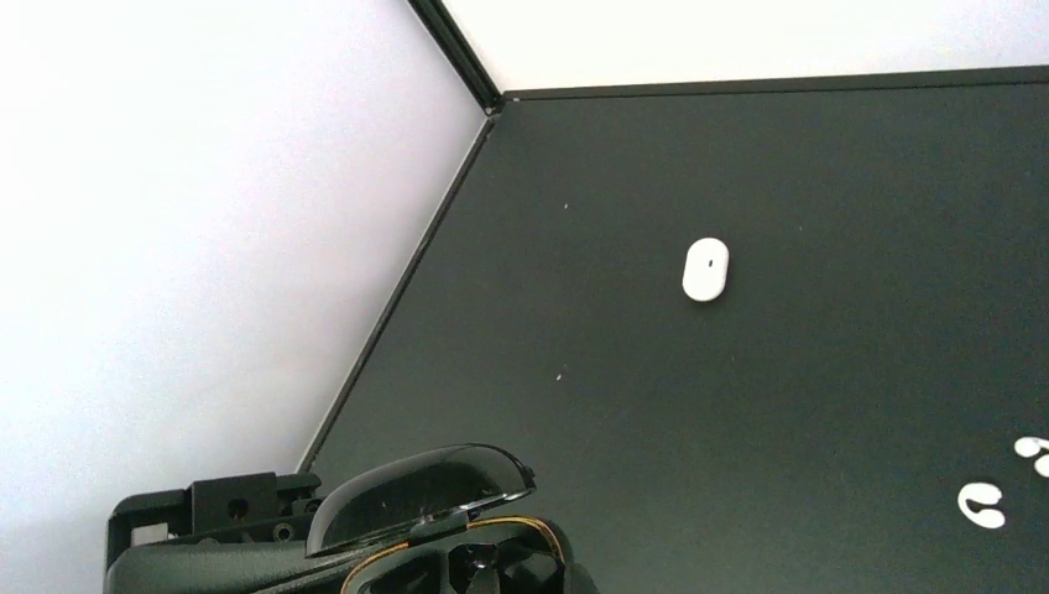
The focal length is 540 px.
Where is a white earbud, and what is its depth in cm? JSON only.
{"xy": [981, 494], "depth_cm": 36.8}
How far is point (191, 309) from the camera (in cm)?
59.5
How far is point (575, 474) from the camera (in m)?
0.510
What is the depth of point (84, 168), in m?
0.497
